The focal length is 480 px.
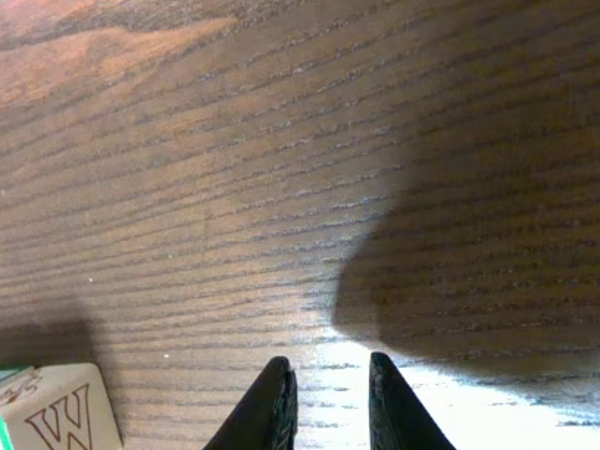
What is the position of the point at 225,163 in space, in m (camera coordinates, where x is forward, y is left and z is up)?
(0.115, 0.018, 0.015)

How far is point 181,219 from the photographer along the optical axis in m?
0.12

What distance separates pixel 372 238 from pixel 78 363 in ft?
0.35

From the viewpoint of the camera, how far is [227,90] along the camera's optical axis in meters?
0.11

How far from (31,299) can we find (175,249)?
6.5 cm

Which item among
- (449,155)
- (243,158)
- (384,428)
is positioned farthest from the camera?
(243,158)

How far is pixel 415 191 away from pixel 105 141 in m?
0.09

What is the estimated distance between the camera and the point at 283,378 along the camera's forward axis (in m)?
0.08

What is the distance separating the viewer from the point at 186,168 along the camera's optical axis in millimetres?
120

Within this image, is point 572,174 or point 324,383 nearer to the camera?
point 572,174

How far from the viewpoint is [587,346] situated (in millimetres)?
87

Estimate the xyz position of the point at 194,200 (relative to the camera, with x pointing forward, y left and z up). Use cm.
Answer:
(12.1, 2.6, 0.6)

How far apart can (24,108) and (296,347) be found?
106 millimetres

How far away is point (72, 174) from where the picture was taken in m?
0.14

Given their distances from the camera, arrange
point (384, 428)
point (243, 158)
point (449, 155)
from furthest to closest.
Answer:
point (243, 158)
point (449, 155)
point (384, 428)

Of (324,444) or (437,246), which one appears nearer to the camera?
(437,246)

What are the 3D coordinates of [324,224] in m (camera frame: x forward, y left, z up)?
(0.106, -0.006, 0.000)

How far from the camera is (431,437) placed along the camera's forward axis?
62 mm

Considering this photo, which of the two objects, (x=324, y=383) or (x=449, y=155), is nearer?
(x=449, y=155)

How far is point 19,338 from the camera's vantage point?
0.542 ft

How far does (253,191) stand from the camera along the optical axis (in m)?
0.11

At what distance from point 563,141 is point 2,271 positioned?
0.17 metres
